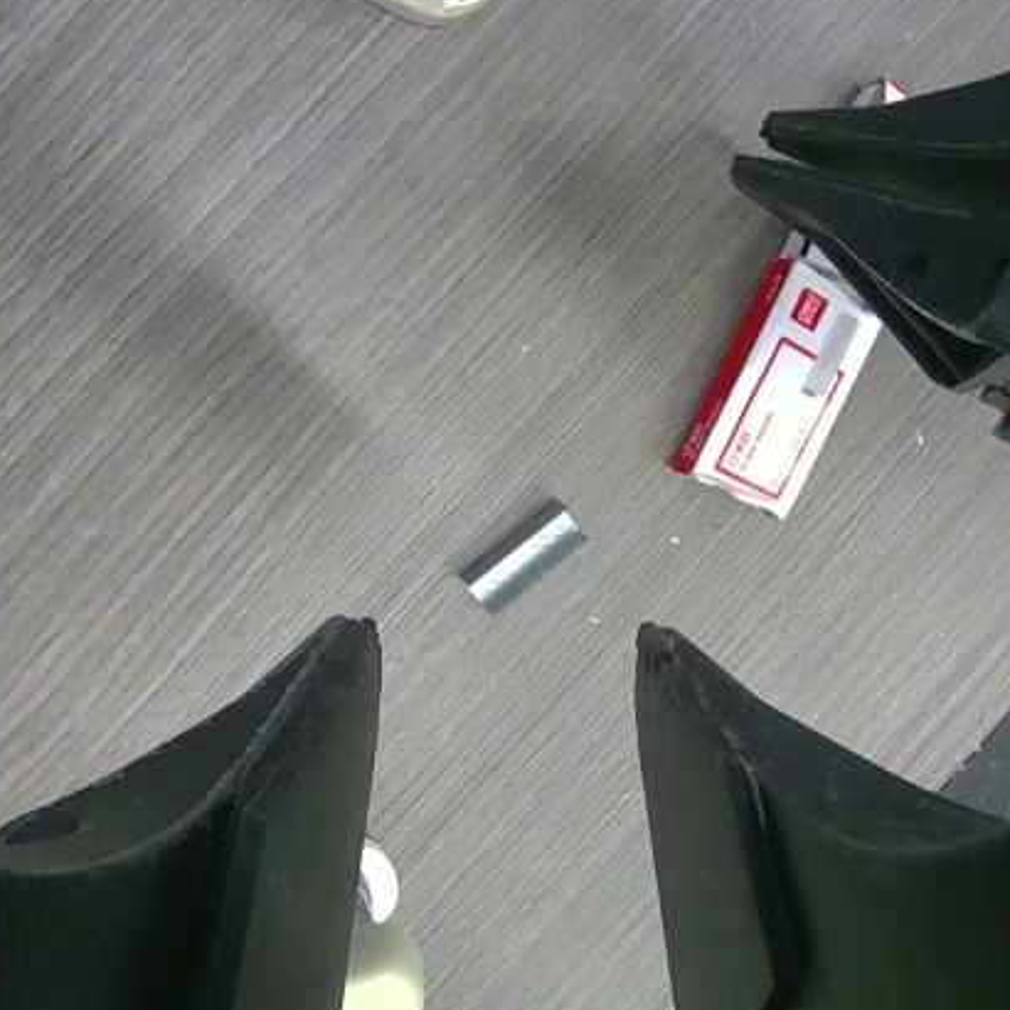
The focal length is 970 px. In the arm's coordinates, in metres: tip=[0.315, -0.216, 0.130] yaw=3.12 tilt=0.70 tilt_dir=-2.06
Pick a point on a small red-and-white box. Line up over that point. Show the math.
Small red-and-white box: pixel (799, 353)
Spot straight below the gripper: (352, 482)
Gap right in the image ≈ 0.128 m
Gap up in the image ≈ 0.030 m
Image right, in the arm's axes = (cos(yaw), sin(yaw)) = (cos(3.12), sin(3.12)) = (-1.000, 0.022)
Image up, in the arm's axes = (-sin(yaw), cos(yaw)) = (-0.022, -1.000)
Move = gap right × image right + gap up × image up = 0.128 × (-1.000, 0.022) + 0.030 × (-0.022, -1.000) = (-0.129, -0.027) m
New position = tip + move = (0.315, -0.216) + (-0.129, -0.027) = (0.186, -0.243) m
Distance to move = √((-0.129)² + (-0.027)²) = 0.132 m
Lined up before moving (within 0.02 m)? 0.132 ≥ 0.02, so no
